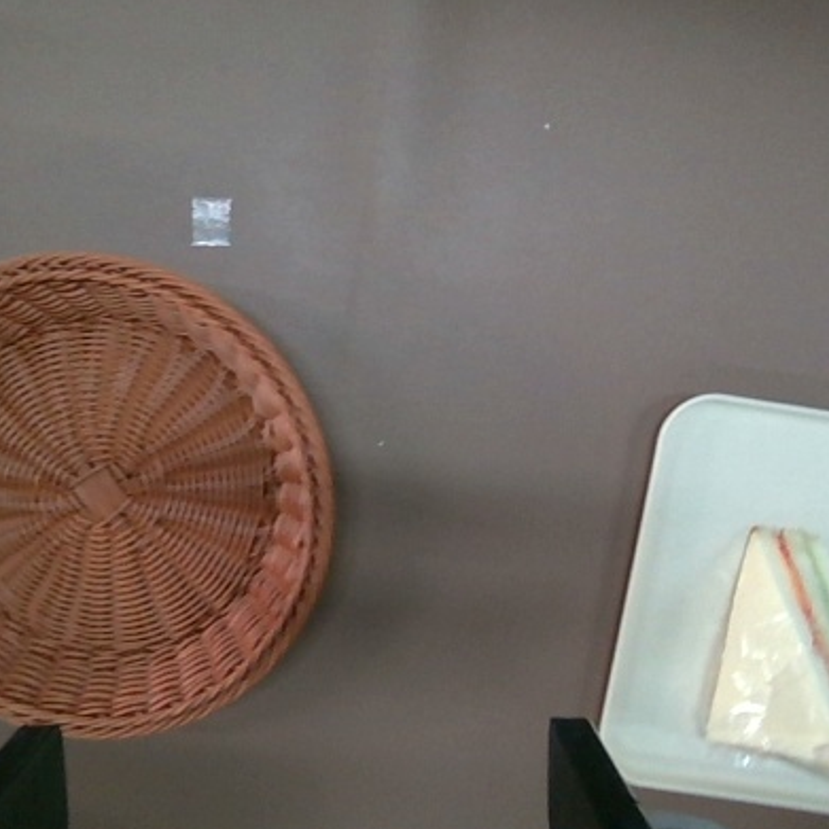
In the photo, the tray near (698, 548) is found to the right of the gripper.
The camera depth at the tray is 535mm.
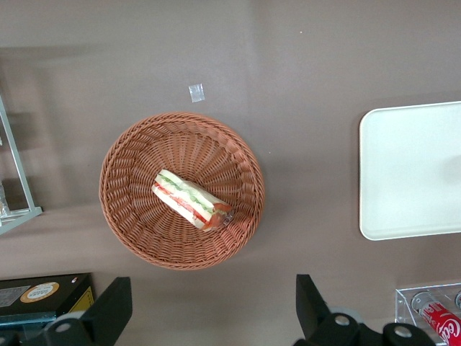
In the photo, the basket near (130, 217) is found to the left of the gripper.
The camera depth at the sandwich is 459mm.
